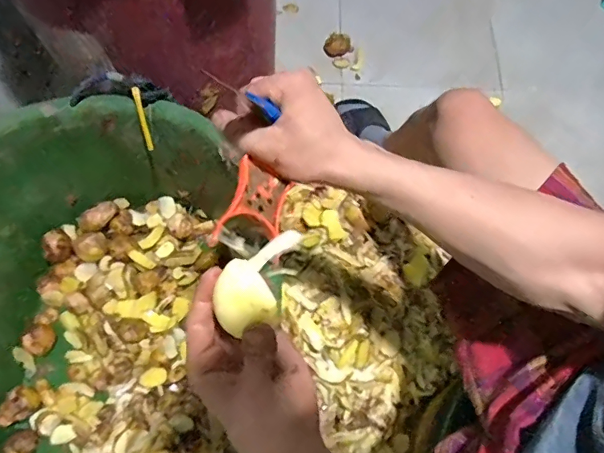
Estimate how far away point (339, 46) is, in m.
1.102
